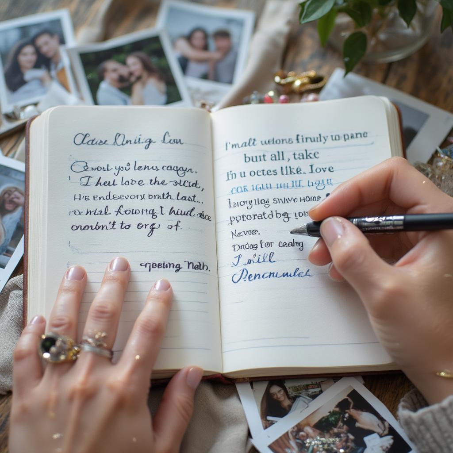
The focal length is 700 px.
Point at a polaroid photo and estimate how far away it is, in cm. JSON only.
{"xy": [278, 399], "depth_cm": 44.4}
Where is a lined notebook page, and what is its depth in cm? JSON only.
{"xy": [264, 221], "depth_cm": 46.9}
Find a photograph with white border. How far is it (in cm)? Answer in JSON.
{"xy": [130, 71], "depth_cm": 56.8}
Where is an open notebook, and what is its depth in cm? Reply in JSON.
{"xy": [207, 226], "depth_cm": 46.9}
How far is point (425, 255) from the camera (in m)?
0.422
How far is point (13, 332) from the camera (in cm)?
46.2
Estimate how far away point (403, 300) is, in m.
0.408
